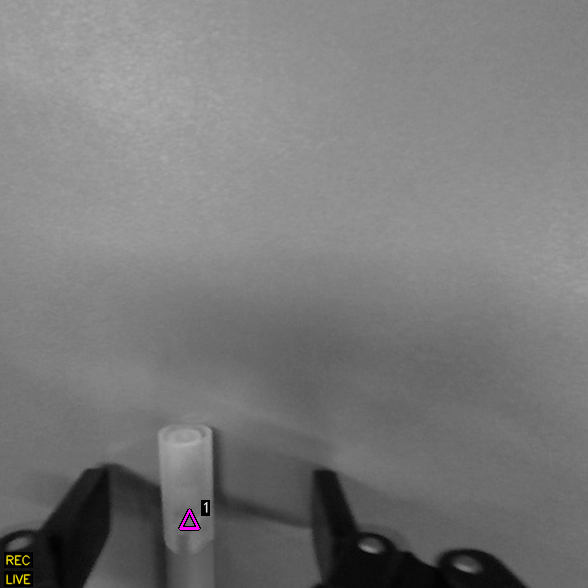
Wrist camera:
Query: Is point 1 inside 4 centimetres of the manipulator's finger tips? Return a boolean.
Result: True
